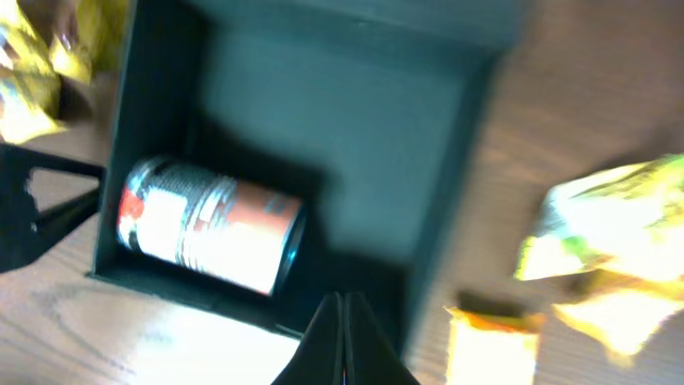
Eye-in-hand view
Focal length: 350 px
**Question:** How far is the spot at pixel <193, 76> from me, looking through this camera?
A. 6.5 inches B. 10.1 inches
**Answer:** B

**Question:** Find the distance between the spot at pixel <581, 370> and the camera.
A. 31.3 inches B. 6.1 inches C. 18.2 inches D. 10.6 inches
**Answer:** D

**Question:** Depth comparison between the spot at pixel <161, 202> and the spot at pixel <335, 155>: which is farther?
A. the spot at pixel <335, 155> B. the spot at pixel <161, 202>
**Answer:** A

**Question:** How far apart, point to point, are the spot at pixel <581, 370> and the spot at pixel <193, 76>?
A. 8.6 inches B. 14.7 inches
**Answer:** B

**Question:** Let me check the distance from the spot at pixel <383, 196> to the spot at pixel <39, 337>.
A. 12.9 inches B. 6.7 inches
**Answer:** A

